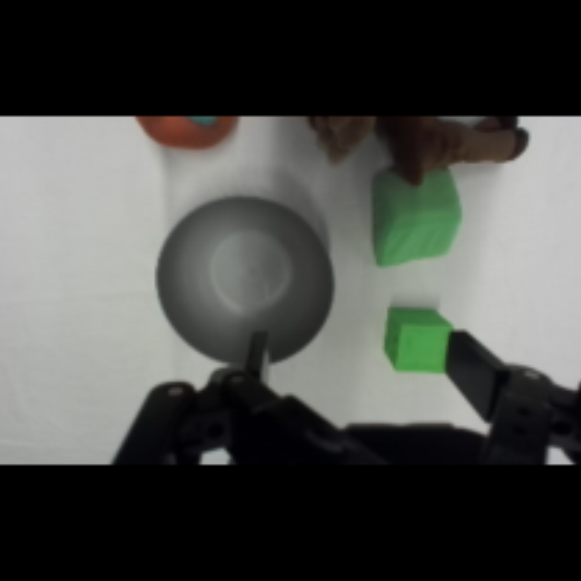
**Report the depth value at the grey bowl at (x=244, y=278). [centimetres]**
Around 38.7 centimetres

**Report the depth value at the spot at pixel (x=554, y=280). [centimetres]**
Around 38.0 centimetres

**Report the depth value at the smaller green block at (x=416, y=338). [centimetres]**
Around 35.3 centimetres

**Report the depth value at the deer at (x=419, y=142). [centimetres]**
Around 30.1 centimetres

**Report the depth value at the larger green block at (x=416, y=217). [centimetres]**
Around 32.2 centimetres

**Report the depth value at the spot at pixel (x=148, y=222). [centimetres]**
Around 37.7 centimetres

